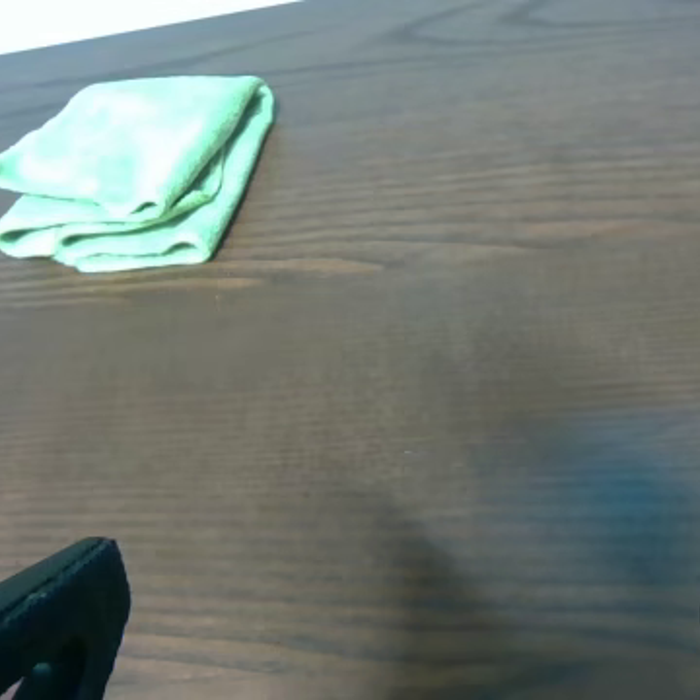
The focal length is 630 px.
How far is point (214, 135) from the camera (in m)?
0.363
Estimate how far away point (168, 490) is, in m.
0.248
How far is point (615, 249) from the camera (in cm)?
29.2
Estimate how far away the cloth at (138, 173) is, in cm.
37.0
